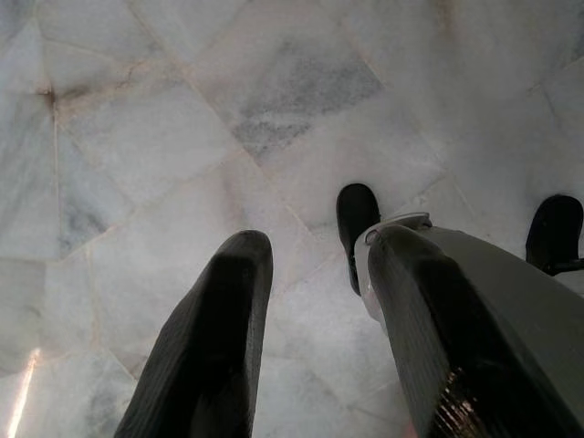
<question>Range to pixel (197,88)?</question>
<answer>Depth: 66.0 centimetres.</answer>
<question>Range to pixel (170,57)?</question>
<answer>Depth: 65.8 centimetres.</answer>
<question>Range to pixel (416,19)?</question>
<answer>Depth: 61.0 centimetres.</answer>
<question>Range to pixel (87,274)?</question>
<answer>Depth: 72.5 centimetres.</answer>
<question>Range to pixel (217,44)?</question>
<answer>Depth: 64.7 centimetres.</answer>
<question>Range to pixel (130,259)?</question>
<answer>Depth: 71.2 centimetres.</answer>
